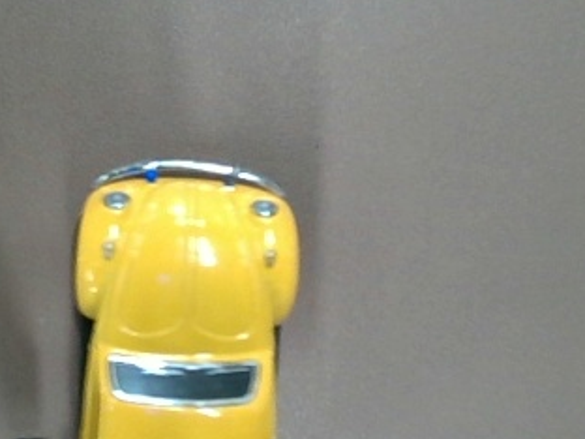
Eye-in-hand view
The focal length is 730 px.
Prompt: Measure pixel (447, 351) to pixel (40, 237), straight line. (Unit: millimeters) No need to be exact.
Response: approx 102mm

Prompt: dist pixel (98, 124) to pixel (304, 57)? (Unit: millimeters) No need to be exact.
Response: Looks like 49mm.

Prompt: Tell me the distance from the viewpoint to pixel (34, 417). (Unit: millimeters) No need to be exact.
Response: Its depth is about 166mm.

Prompt: Let me know the depth of pixel (584, 32). (Unit: millimeters) No need to be exact.
Response: That's 179mm.

Prompt: Less than 210mm between the lens and pixel (40, 237)? Reply YES or NO.
Response: YES

Prompt: Guess how far pixel (494, 214) is from the lens. (Unit: millimeters) No need to be exact.
Response: 181mm.

Prompt: From the camera, how far is pixel (447, 351)? (Unit: millimeters) No need to be exact.
Response: It's roughly 183mm from the lens.

